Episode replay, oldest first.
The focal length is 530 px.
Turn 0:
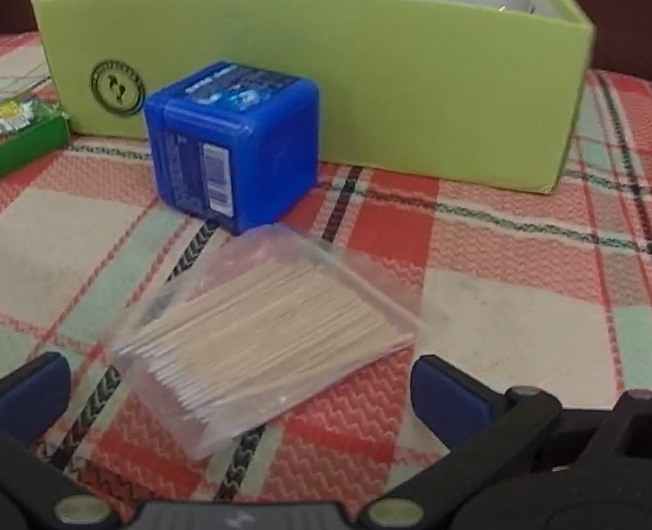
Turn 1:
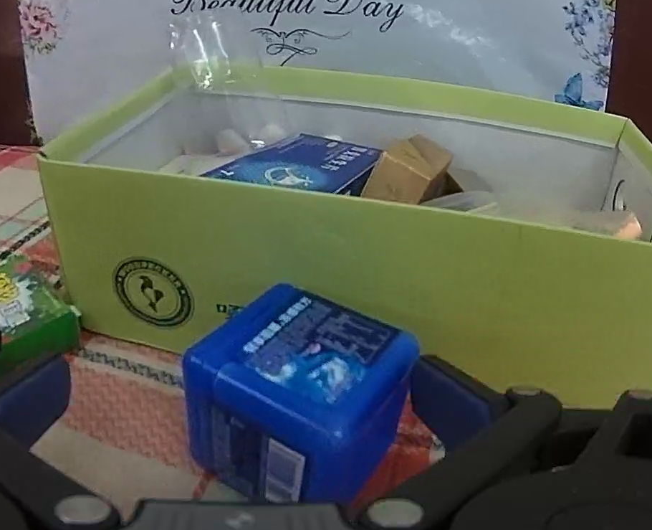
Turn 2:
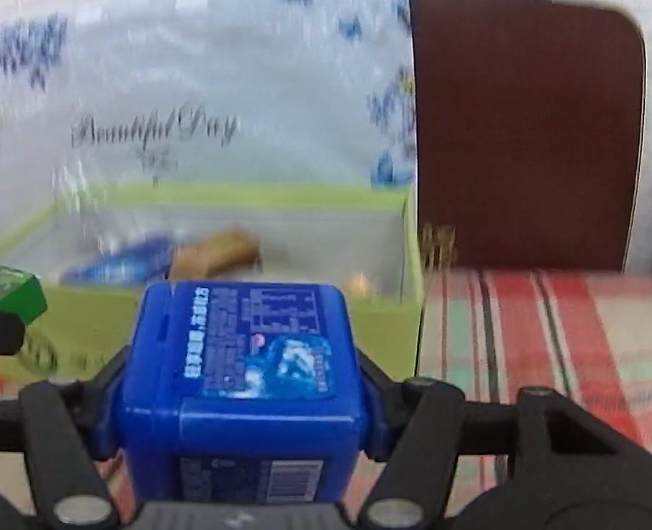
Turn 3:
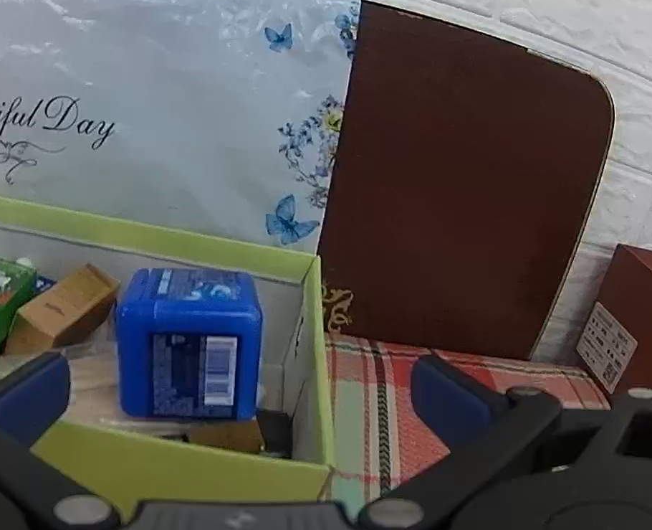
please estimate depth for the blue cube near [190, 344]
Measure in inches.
7.9

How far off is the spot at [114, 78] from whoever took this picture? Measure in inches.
12.8

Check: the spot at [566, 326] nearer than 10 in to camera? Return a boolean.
False

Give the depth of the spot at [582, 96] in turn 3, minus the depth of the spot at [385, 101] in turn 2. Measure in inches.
-3.0

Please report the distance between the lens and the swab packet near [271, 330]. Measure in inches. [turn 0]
7.2

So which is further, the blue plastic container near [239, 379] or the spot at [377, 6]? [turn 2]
spot at [377, 6]

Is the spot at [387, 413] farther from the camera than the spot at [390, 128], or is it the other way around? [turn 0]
spot at [390, 128]

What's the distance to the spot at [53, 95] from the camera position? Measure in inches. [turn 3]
12.8

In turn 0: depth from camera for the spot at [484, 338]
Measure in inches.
7.2

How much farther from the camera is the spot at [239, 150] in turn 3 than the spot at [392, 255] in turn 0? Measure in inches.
5.5

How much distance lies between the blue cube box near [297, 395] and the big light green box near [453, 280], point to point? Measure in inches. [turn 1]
2.7

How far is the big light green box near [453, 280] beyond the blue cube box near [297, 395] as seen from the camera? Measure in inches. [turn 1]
1.4

